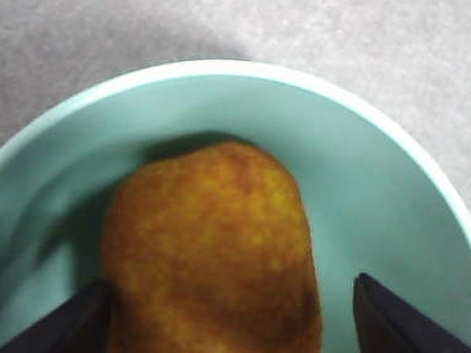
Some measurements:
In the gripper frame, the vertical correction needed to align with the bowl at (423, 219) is 11 mm up.
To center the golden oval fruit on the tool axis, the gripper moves 6 mm left and 4 mm up.
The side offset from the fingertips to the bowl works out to 43 mm right.
